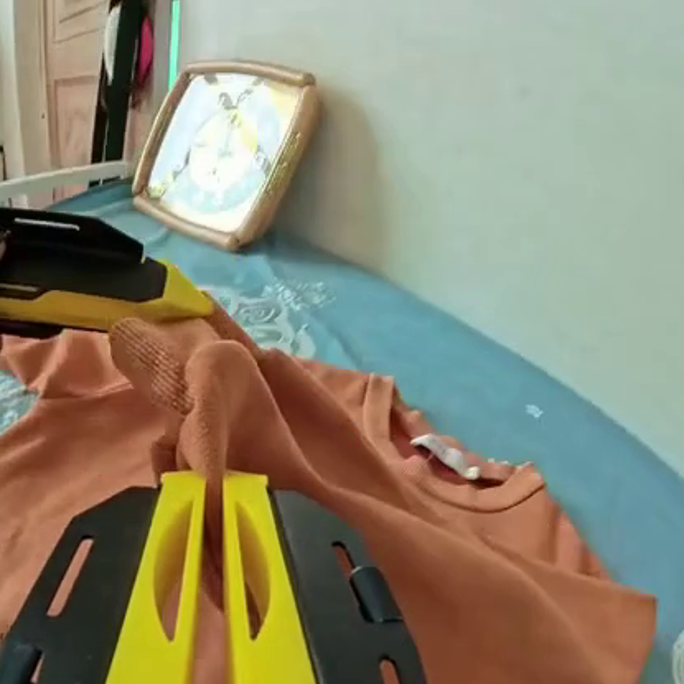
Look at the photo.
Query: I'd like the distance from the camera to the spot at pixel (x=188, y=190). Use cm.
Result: 88 cm
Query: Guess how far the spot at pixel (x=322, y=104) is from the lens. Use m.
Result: 0.80 m
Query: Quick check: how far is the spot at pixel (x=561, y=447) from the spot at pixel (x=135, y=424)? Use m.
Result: 0.48 m
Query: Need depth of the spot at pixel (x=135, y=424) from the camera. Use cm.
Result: 38 cm
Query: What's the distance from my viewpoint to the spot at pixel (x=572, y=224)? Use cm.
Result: 64 cm
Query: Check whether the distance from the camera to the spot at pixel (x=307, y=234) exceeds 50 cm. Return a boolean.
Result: true
